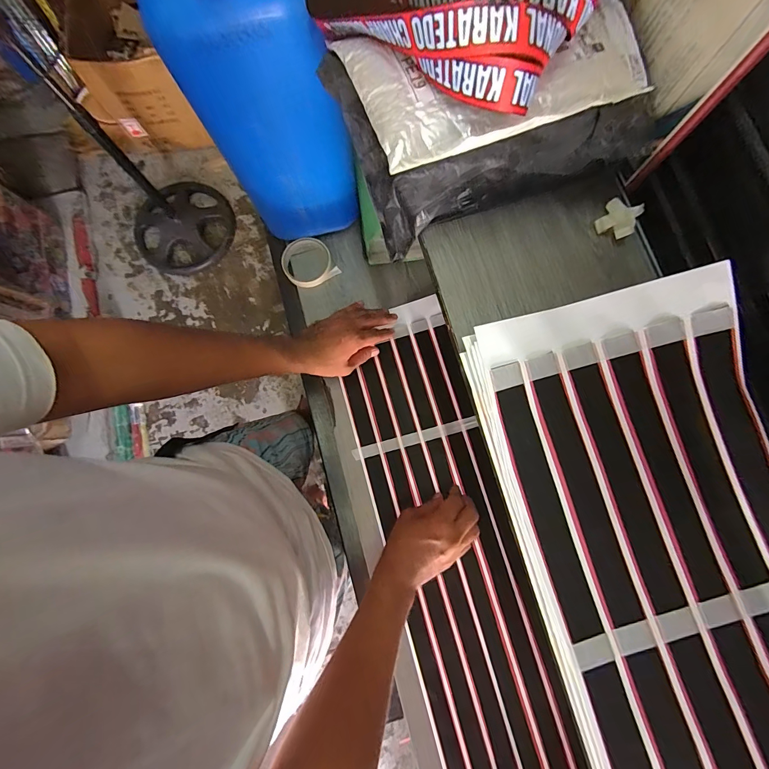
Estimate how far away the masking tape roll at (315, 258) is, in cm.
66.9
